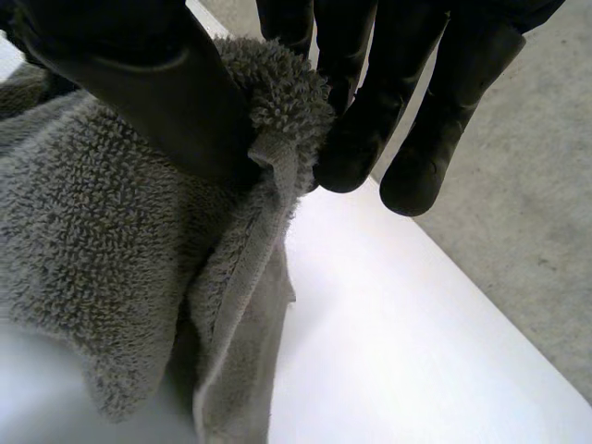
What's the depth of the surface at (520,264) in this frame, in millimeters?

Its depth is about 597 mm.

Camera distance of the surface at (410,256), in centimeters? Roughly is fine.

Depth: 56 cm.

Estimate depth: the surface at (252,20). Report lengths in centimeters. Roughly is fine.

I'd estimate 78 cm.

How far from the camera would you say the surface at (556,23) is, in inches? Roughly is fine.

Depth: 20 in.

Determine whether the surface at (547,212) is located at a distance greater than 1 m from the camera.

No.

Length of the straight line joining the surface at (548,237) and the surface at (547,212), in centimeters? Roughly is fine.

Straight line: 4 cm.

